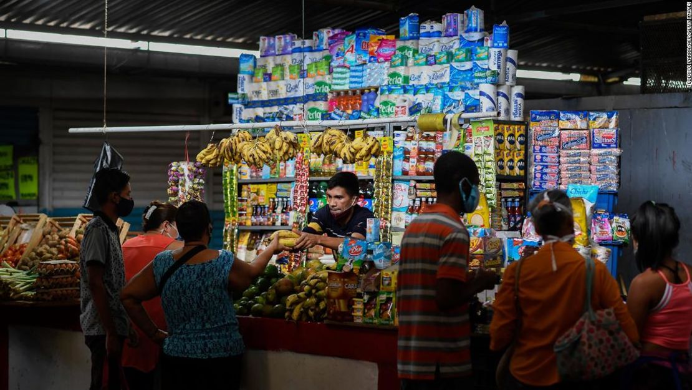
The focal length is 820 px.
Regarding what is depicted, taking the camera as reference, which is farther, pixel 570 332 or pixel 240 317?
pixel 240 317

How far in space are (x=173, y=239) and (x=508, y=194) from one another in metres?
3.77

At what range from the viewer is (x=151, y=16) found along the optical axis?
10.1 m

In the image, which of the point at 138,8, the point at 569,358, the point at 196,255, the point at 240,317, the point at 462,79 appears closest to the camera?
the point at 569,358

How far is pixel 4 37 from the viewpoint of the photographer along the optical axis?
10.0 metres

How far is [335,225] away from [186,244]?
2.31 meters

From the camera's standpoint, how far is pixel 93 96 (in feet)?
40.9

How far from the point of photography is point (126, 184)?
202 inches

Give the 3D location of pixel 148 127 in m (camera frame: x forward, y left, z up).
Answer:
(7.38, 1.78, 0.61)

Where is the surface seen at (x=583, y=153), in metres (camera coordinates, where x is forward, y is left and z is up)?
(8.33, -2.42, 0.42)

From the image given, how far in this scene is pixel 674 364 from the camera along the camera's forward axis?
3.62 m

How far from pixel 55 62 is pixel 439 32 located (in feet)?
16.8

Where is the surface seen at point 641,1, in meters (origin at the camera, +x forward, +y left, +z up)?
(9.88, -3.57, 2.33)

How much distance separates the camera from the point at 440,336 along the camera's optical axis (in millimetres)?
3617

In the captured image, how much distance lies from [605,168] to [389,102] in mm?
2295

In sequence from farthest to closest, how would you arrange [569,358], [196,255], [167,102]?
[167,102] → [196,255] → [569,358]

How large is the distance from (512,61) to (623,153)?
2818 mm

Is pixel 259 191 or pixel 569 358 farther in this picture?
pixel 259 191

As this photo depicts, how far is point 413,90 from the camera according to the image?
326 inches

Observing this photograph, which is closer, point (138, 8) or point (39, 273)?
point (39, 273)

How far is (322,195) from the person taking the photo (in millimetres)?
8742

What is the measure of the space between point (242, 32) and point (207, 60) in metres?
0.71

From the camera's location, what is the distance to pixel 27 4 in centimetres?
937
